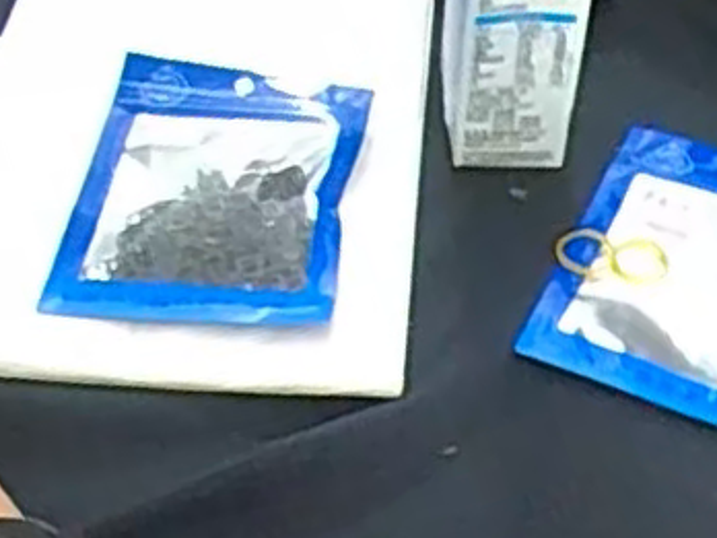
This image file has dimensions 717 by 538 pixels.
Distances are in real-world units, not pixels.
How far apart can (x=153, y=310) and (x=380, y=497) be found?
0.340 feet

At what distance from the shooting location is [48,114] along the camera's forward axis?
1.845 ft

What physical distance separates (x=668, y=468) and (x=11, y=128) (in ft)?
1.063

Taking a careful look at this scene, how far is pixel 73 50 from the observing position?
0.555 metres

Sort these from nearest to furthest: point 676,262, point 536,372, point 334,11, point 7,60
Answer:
1. point 536,372
2. point 676,262
3. point 7,60
4. point 334,11

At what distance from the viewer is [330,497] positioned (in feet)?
1.215

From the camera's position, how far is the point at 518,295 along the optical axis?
432 millimetres

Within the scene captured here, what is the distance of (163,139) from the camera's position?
48.1 centimetres

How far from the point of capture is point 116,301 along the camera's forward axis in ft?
1.389

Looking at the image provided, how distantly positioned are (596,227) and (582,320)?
44 mm

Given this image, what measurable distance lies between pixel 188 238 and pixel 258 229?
2.4 centimetres

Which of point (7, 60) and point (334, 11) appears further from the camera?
point (334, 11)

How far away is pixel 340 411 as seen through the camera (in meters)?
0.392

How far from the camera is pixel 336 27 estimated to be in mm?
606

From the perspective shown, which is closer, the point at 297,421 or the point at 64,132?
the point at 297,421

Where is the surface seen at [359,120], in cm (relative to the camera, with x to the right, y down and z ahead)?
(0.0, -5.6, 48.9)

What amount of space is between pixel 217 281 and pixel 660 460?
0.507 ft

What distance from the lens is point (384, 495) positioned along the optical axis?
1.223 ft

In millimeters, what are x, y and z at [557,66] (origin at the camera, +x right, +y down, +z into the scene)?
(68, -69, 451)

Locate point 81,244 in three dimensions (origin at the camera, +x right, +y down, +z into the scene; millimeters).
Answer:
(-97, -9, 446)

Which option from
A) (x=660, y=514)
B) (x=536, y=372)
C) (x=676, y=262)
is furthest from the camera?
(x=676, y=262)

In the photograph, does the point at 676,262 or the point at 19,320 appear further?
the point at 19,320
